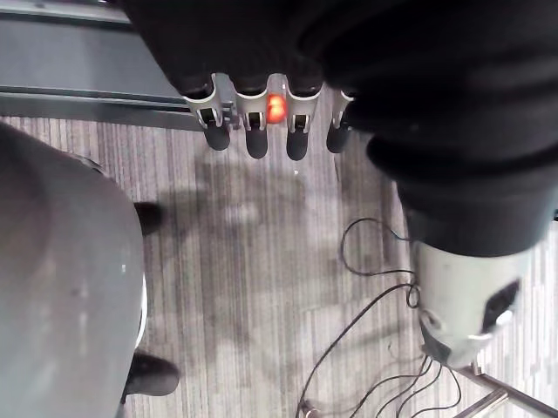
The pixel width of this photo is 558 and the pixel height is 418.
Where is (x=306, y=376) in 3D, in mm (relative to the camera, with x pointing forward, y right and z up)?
(670, 49, -404)

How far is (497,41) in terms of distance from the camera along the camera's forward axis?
42mm

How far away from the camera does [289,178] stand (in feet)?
2.15

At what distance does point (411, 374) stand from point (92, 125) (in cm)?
101.8

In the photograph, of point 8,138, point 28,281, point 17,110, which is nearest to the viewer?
point 28,281

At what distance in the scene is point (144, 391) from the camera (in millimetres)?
529

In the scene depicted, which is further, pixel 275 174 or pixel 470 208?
pixel 275 174

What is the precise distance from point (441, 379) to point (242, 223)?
793 millimetres

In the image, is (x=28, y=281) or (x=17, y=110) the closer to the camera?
(x=28, y=281)

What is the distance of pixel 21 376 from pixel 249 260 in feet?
1.64

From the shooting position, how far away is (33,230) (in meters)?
0.14

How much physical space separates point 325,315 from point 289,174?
1.226 feet

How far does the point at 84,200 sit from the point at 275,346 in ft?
1.86

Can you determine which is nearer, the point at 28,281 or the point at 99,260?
the point at 28,281

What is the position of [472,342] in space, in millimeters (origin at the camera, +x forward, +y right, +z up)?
(94, 66, -45)

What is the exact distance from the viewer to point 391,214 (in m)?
0.76

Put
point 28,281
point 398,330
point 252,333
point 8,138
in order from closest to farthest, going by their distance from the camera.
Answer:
point 28,281 → point 8,138 → point 252,333 → point 398,330

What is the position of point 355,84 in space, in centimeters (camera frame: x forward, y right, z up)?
(6.3, 1.6, 3.1)

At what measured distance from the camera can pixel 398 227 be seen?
0.77 metres

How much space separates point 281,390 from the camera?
0.65m

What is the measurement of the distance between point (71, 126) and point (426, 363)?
1.07 meters

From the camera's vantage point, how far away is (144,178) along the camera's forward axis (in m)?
0.54

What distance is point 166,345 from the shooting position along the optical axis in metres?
0.56
